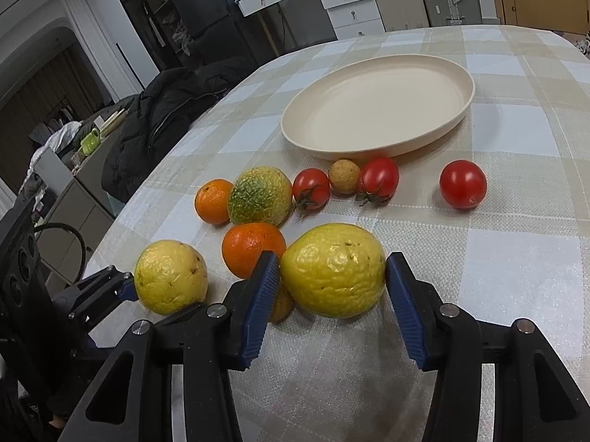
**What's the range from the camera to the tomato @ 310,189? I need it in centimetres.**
18.4 centimetres.

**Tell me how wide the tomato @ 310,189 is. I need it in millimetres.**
Maybe 27 millimetres.

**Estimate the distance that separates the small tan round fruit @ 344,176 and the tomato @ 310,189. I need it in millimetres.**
I get 26 millimetres.

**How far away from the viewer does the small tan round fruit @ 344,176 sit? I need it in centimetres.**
Estimated at 18.8 centimetres.

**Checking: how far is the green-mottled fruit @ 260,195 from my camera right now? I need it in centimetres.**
Approximately 17.7 centimetres.

